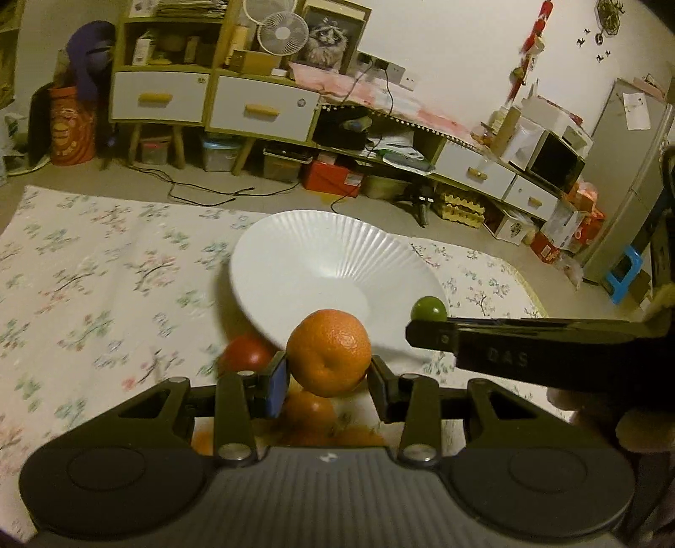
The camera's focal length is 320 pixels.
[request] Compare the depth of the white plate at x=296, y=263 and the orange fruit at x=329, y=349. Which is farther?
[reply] the white plate
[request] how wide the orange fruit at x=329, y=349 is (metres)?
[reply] approximately 0.040 metres
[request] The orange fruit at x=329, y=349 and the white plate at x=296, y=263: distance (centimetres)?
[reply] approximately 19.2 centimetres
